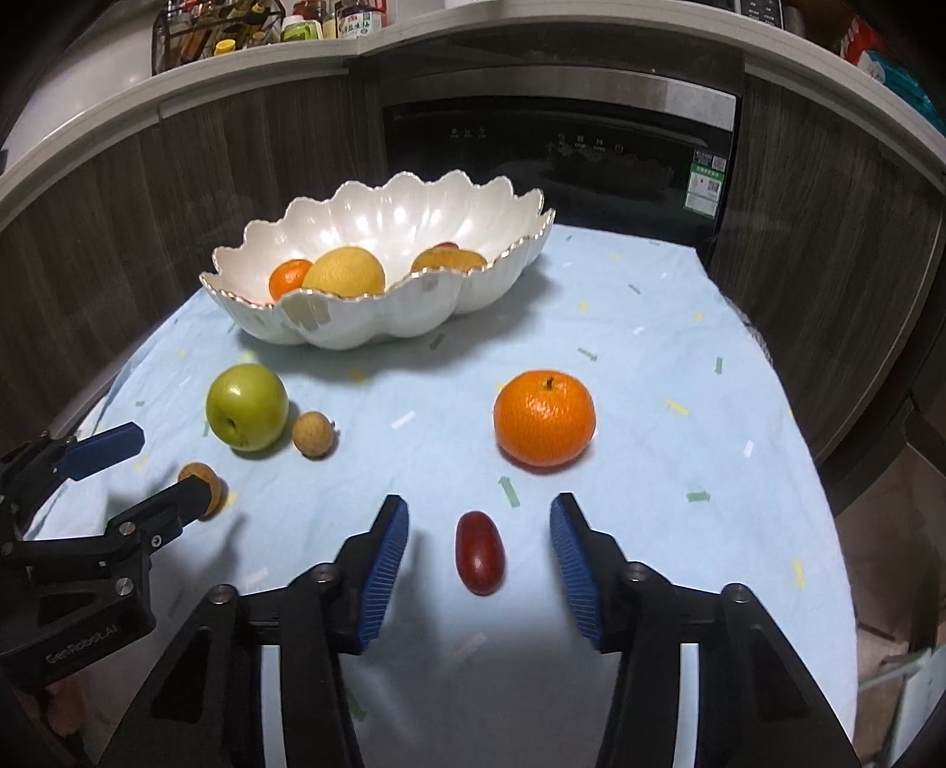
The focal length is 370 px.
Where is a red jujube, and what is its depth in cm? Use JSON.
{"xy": [479, 559], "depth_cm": 12.3}
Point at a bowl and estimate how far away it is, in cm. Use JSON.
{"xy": [355, 328], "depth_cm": 18.7}
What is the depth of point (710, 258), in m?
0.378
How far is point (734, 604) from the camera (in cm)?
5.8
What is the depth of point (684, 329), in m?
0.237
